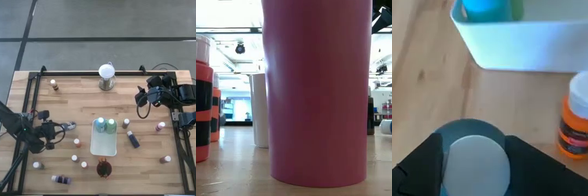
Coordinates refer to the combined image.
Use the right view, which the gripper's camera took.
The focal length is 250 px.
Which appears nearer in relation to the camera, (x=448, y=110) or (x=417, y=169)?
(x=417, y=169)

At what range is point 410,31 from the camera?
390 millimetres

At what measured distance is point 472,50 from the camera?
11.51 inches

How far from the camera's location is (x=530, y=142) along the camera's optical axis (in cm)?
26.6

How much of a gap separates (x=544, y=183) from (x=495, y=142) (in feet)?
0.096

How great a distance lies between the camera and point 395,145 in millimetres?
288

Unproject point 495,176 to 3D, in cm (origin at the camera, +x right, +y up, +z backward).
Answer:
(0.2, -2.8, -9.3)

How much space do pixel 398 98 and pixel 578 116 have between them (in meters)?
0.230

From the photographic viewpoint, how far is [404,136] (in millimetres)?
293

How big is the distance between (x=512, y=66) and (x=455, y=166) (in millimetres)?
228

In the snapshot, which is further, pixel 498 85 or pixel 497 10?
pixel 498 85

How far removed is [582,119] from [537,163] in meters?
0.120

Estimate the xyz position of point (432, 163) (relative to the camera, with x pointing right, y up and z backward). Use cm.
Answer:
(-1.8, -2.0, -7.6)

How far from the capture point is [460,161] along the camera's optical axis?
0.092m

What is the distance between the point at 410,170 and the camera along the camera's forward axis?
6.9 centimetres

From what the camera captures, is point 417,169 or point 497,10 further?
point 497,10

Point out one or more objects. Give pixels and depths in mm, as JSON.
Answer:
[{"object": "orange bottle", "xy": [584, 114], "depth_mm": 183}, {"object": "white cap", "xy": [469, 169], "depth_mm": 92}]

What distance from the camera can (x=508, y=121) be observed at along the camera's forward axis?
0.282m
